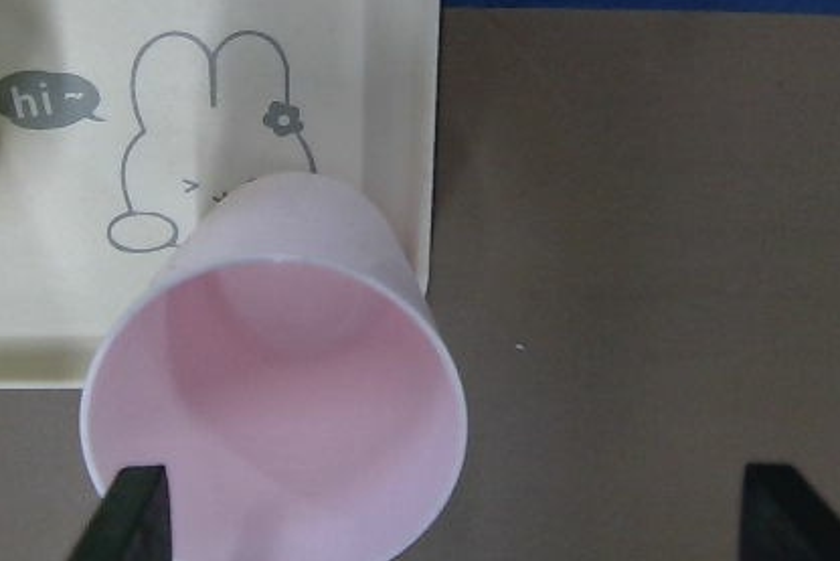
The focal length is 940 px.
From the tips of the fingers, how far is it to the cup at pixel [280, 369] (millimeters)?

119 mm away.

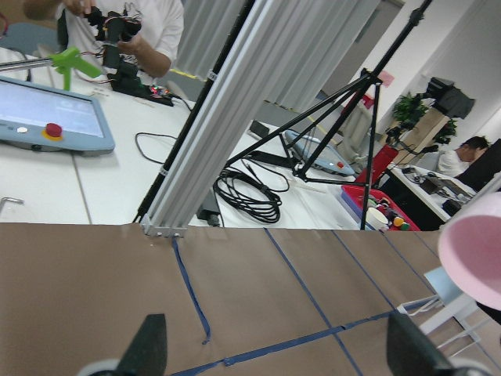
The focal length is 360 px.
From the tips of the fingers, how far is it to the pink cup (millimeters)?

282 mm away.

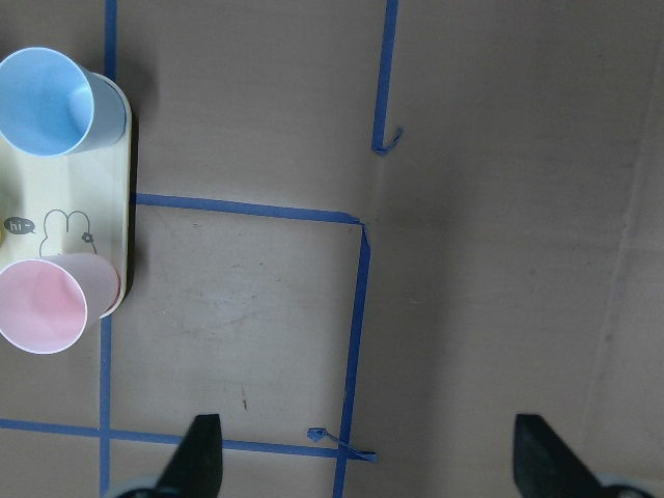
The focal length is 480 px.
From the tips of the fingers, how far is it to the cup at pixel [54, 296] (millimeters)?

382 mm away.

